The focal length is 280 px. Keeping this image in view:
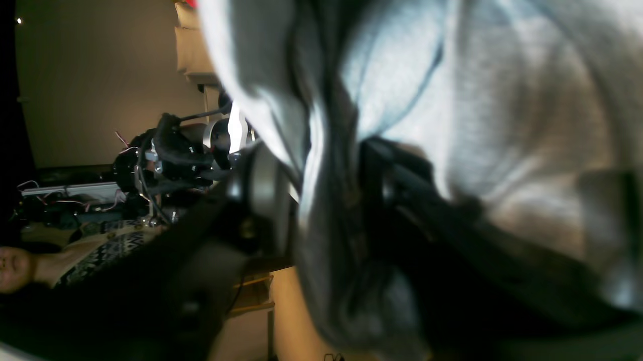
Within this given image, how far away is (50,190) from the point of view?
0.783 m

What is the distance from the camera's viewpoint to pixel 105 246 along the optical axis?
85.2cm

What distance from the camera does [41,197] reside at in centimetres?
77.4
